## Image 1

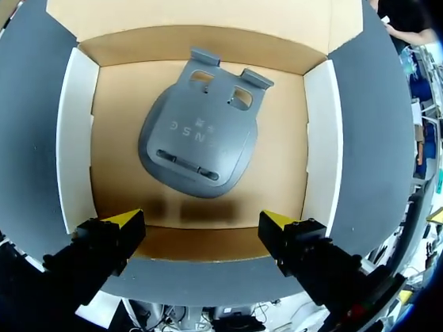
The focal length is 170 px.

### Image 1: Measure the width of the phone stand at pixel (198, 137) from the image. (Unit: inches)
3.0

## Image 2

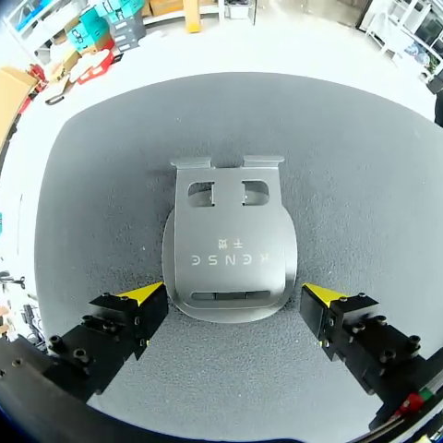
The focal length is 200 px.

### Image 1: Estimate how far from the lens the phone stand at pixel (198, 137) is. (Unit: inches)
3.9

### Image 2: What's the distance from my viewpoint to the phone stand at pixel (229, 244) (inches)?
3.9

